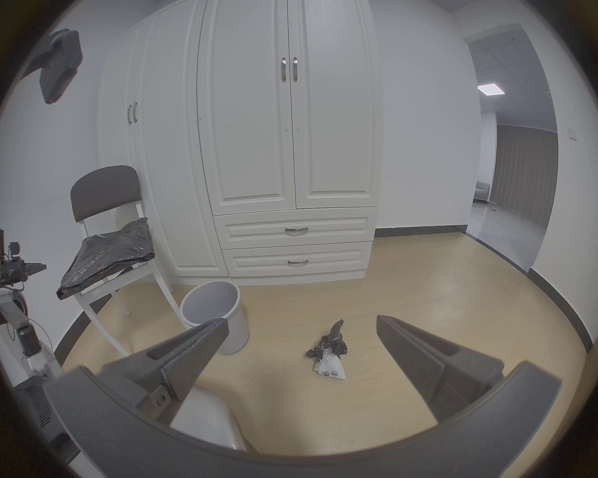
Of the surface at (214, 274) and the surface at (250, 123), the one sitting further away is the surface at (214, 274).
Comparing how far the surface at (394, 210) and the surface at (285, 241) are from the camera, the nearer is the surface at (285, 241).
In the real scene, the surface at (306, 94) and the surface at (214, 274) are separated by 992 mm, point to point.
